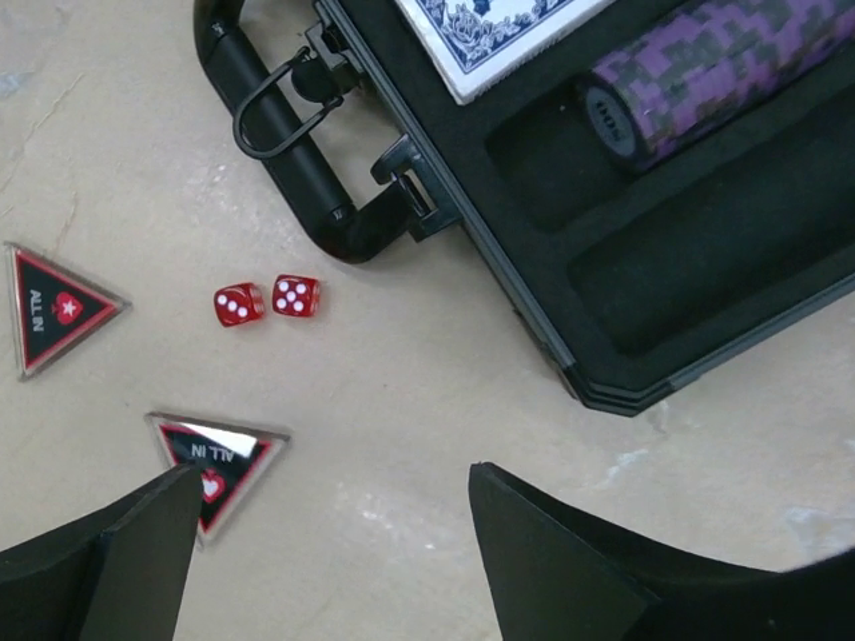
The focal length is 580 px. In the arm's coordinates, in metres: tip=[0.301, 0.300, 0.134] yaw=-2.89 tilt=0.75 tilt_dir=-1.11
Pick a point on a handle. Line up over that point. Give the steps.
Handle: at (315, 200)
Where the gripper would land: (385, 404)
Error right in the image ≈ -0.026 m
Error up in the image ≈ 0.088 m
Image right, in the arm's axes = (cos(yaw), sin(yaw)) = (cos(-2.89), sin(-2.89)) = (-0.969, -0.249)
Image up, in the arm's axes = (-sin(yaw), cos(yaw)) = (0.249, -0.969)
Move = error right × image right + error up × image up = -0.026 × (-0.969, -0.249) + 0.088 × (0.249, -0.969) = (0.047, -0.079) m
Goal = tip + move = (0.301, 0.300) + (0.047, -0.079) = (0.348, 0.221) m
Distance to move = √(0.047² + (-0.079)²) = 0.092 m
Lined up to begin with (within 0.02 m)? 0.092 ≥ 0.02, so no
